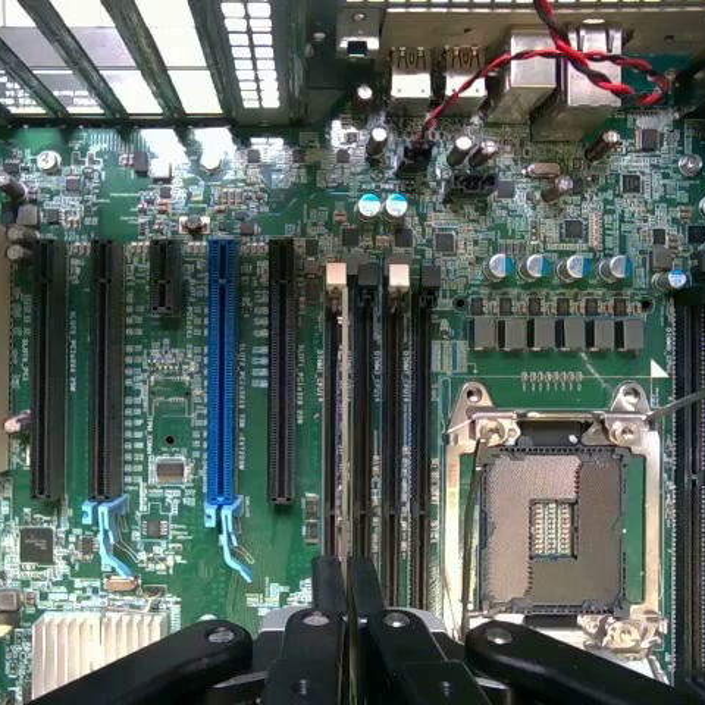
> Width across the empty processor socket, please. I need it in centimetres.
Probably around 4.9 cm.
